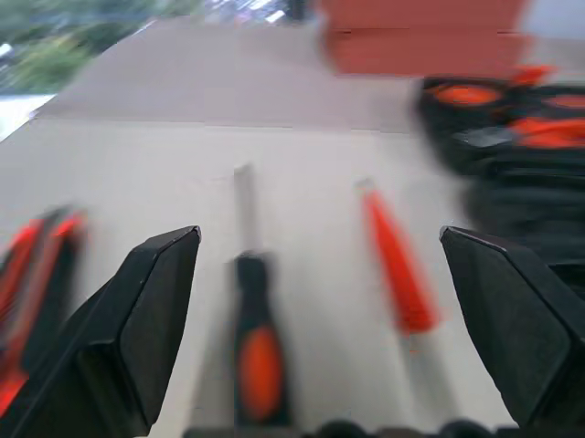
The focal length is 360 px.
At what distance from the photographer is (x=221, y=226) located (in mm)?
210

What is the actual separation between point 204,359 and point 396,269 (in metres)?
0.098

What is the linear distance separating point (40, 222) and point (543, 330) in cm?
21.5

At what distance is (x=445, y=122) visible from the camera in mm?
278

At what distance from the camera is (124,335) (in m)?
0.060

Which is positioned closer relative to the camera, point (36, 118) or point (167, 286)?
point (167, 286)

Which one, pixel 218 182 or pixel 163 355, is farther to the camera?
pixel 218 182

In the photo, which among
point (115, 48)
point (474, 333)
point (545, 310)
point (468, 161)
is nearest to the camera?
point (545, 310)

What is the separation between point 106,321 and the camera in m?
0.061

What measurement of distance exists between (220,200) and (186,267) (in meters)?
0.141

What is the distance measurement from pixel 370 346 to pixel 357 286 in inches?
1.28

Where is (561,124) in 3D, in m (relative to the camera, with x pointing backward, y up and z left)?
(-0.271, 0.072, -0.203)

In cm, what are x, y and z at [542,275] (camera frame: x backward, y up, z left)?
(-6.9, -1.1, -4.8)

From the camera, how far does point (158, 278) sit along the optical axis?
0.241ft

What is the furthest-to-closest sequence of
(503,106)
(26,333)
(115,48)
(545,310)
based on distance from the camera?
(115,48) → (503,106) → (26,333) → (545,310)

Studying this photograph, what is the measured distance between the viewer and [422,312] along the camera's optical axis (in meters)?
0.163

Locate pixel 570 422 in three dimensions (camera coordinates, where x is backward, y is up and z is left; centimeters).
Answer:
(-6.1, -3.4, -4.7)

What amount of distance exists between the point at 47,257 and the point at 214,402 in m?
0.104

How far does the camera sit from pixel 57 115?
317mm

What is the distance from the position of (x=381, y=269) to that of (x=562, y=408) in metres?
0.125

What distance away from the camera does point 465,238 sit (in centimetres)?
9.1

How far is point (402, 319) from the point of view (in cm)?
16.4

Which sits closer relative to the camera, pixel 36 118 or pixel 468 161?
pixel 468 161
